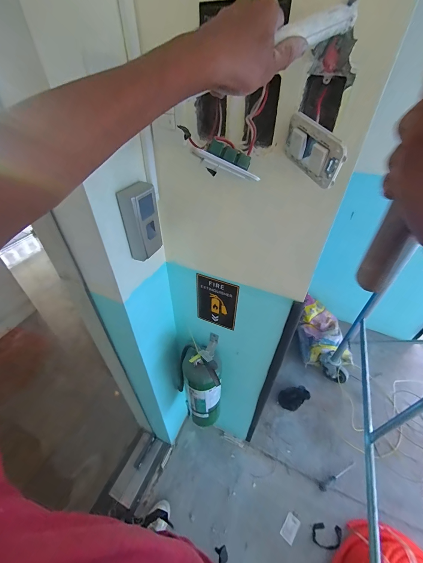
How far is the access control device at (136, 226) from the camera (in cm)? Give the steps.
Edges: (132, 184), (151, 256)
Physical span ≈ 16.1 cm
Span in pixels = sqrt((151 - 132)^2 + (256 - 184)^2) = 74 px
Focal length ≈ 240 px
Distance from the camera = focal length * physical span / span in pixels = 240 * 16.1 / 74 = 52.2 cm
